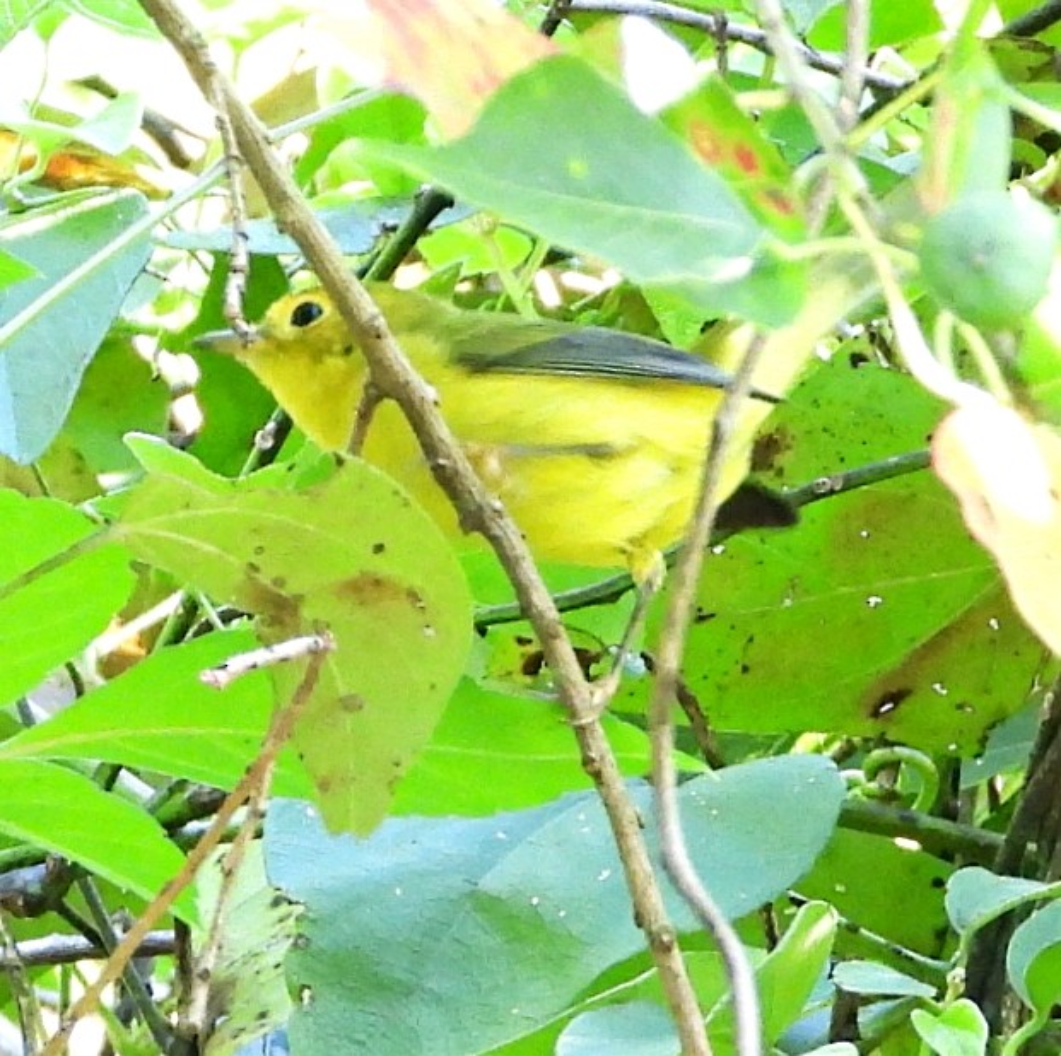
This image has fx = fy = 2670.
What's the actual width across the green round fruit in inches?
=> The green round fruit: about 0.7 in.
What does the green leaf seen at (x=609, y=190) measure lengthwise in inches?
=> Around 2.6 in long.
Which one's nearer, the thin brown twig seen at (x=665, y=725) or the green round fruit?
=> Closer: the green round fruit
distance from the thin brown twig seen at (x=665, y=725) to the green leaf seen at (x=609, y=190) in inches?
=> Approximately 3.9 in.
